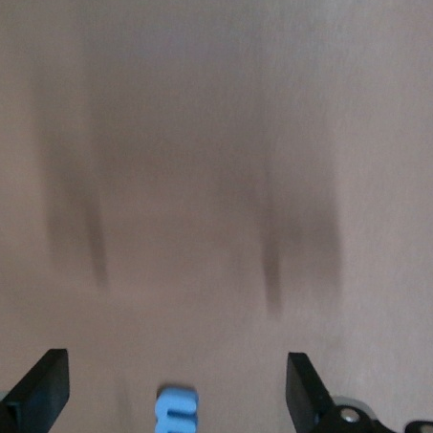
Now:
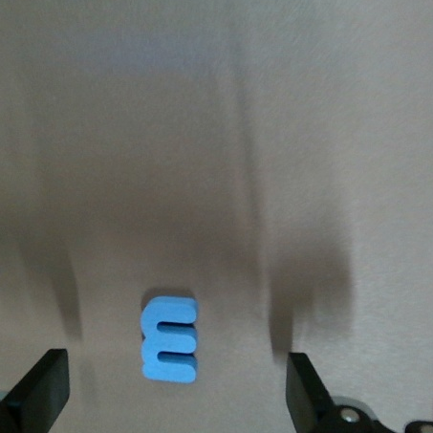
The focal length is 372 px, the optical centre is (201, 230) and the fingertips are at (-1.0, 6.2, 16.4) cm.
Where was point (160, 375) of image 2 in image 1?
out of view
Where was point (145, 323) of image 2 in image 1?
[158, 411]
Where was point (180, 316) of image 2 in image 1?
[184, 408]
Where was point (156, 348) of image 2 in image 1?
[165, 430]
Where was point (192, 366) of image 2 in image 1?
out of view
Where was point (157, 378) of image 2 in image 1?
out of view
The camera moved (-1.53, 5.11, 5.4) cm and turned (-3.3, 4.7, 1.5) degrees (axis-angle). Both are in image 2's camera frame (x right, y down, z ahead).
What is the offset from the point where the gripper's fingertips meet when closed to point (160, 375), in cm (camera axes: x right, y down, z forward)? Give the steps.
Match in image 1: out of view, so can't triangulate
Depth by eye ~ 15.9 cm
Right of the camera = (x - centre x) * depth / focal length = (160 - 201) * 15.9 / 372 = -1.8 cm
Down from the camera = (y - centre y) * depth / focal length = (375 - 230) * 15.9 / 372 = 6.2 cm
Offset = (right, down, depth) - fingertips = (-1.8, 6.2, 15.9) - (-1.0, 6.2, 16.4) = (-0.8, 0.0, -0.5) cm
Is that point where the fingertips would close? yes
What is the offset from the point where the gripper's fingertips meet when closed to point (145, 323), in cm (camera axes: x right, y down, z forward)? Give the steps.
Match in image 1: (158, 411)
Lens distortion: small
Without the rotation = (158, 411) rotated by (3.3, -4.7, -1.5) degrees = (133, 389)
Disparity in y = 389 - 323 = 66 px
Pixels from centre = 389 - 230 = 159 px
Depth = (focal length * move down - pixels from centre * move ahead) / disparity = (372 * 5.11 - 159 * 5.4) / 66 = (1900.92 - 858.6) / 66 = 1042.32 / 66 = 15.8 cm
Right of the camera = (x - centre x) * depth / focal length = (145 - 201) * 15.8 / 372 = -2.4 cm
Down from the camera = (y - centre y) * depth / focal length = (323 - 230) * 15.8 / 372 = 4.0 cm
Offset = (right, down, depth) - fingertips = (-2.4, 4.0, 15.8) - (-1.0, 6.2, 16.4) = (-1.4, -2.2, -0.6) cm
Is that point where the fingertips would close? no
